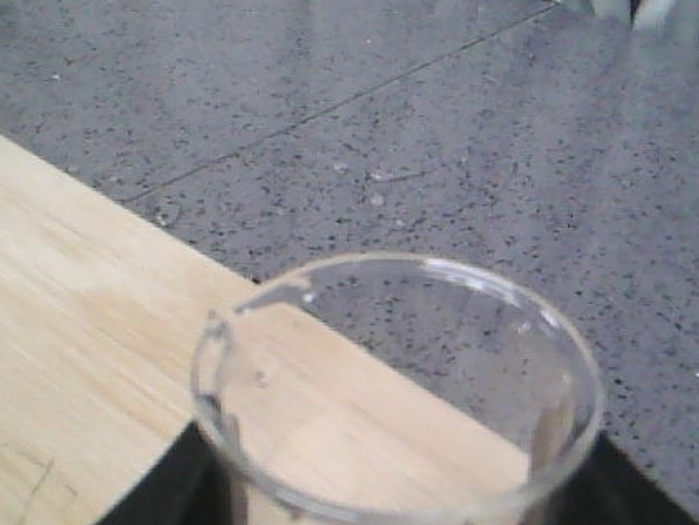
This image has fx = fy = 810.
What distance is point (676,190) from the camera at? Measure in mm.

Depth: 301 millimeters.

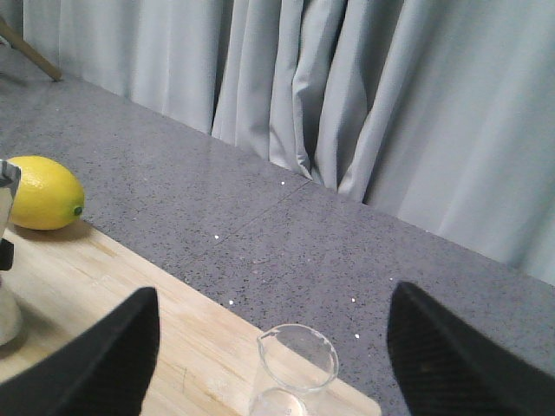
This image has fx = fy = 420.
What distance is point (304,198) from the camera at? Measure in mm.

Depth: 603 millimeters.

